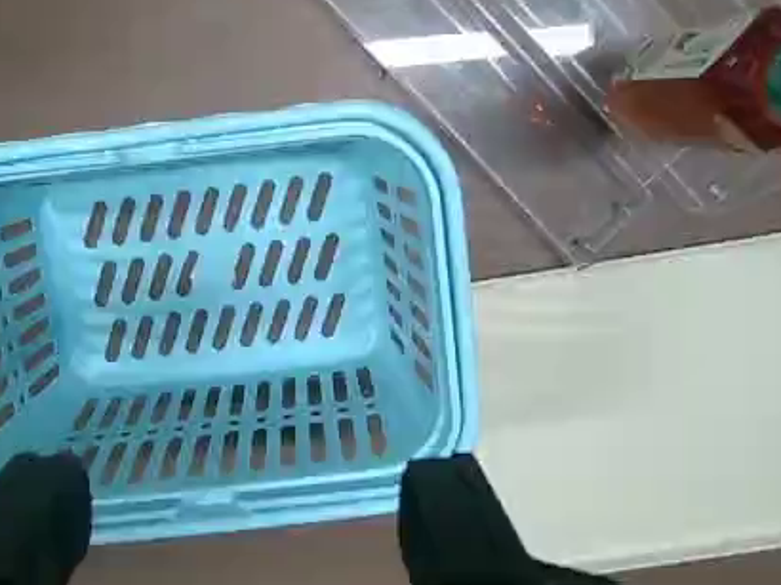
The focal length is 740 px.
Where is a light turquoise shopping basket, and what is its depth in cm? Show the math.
Position in the image: (172, 136)
Opposite edges: (153, 124), (202, 535)
Span in the image = √((202 − 153)² + (535 − 124)²) = 414 px
True span ≈ 23.3 cm
Distance from the camera = focal length × true span ÷ span in the image = 740 × 23.3 ÷ 414 = 41.6 cm
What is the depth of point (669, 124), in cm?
41.8
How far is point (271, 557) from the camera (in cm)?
62.2
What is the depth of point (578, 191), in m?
0.565
